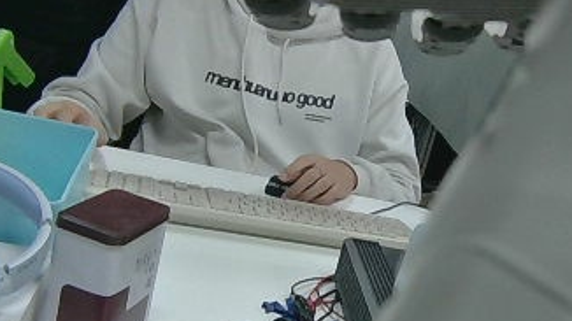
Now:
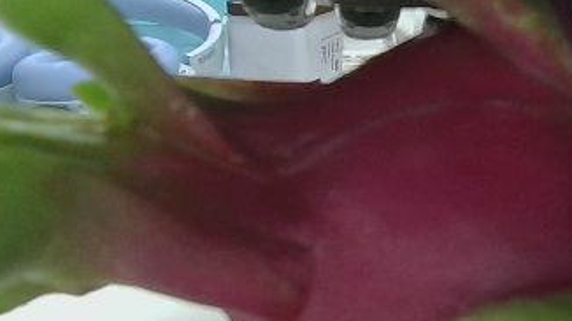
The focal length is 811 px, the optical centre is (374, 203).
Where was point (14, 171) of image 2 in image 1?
out of view
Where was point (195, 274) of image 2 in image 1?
out of view
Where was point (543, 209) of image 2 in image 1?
out of view
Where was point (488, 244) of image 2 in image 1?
out of view
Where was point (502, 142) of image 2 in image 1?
out of view
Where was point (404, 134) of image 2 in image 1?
out of view
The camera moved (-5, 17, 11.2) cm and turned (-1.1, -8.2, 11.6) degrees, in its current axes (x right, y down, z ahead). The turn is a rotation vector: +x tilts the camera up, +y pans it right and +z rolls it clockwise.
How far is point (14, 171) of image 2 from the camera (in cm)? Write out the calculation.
Match in image 1: out of view, so can't triangulate
Estimated depth ≈ 9.3 cm
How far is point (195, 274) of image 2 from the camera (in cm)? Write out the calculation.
Match in image 1: out of view, so can't triangulate
Estimated depth ≈ 9.8 cm
